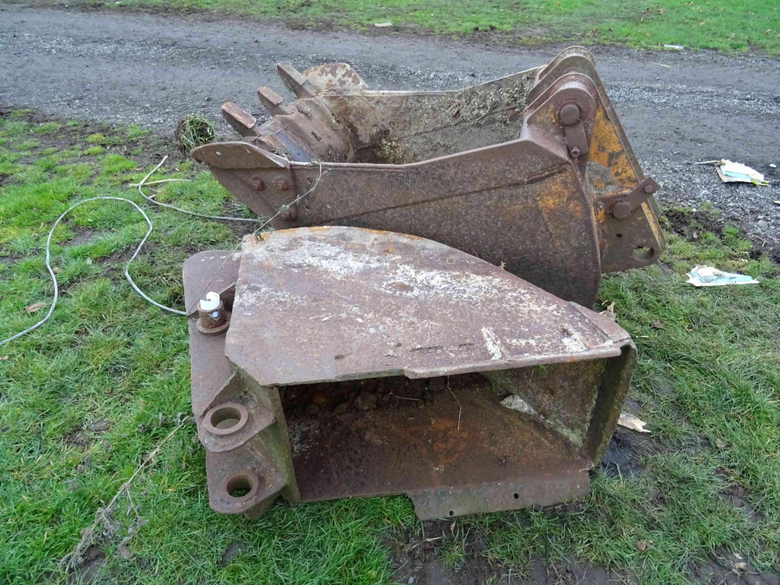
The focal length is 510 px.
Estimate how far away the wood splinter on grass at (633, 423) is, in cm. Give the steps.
Endpoints: (618, 418), (650, 430)
Physical size ≈ 17.9 cm
Apparent size = √((650 − 618)² + (430 − 418)²) = 34 px
Depth = focal length × physical size / apparent size = 510 × 17.9 / 34 = 268.5 cm
